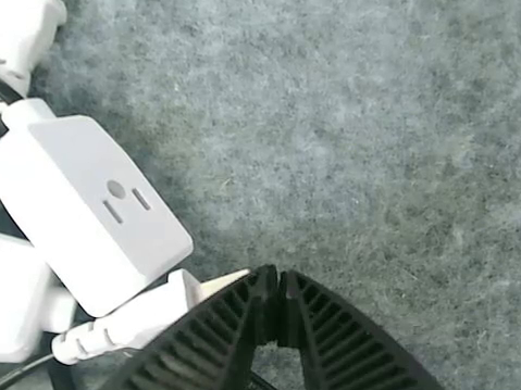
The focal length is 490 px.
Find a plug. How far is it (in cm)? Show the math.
Location: (69, 185)
Edges: (8, 106), (146, 285)
Apparent size = sqrt((146 - 8)**2 + (285 - 106)**2) = 226 px
Real size ~ 5.8 cm
Distance = focal length * real size / apparent size = 490 * 5.8 / 226 = 12.6 cm
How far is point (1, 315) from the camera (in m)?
0.117
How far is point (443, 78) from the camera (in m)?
0.163
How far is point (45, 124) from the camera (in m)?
0.124
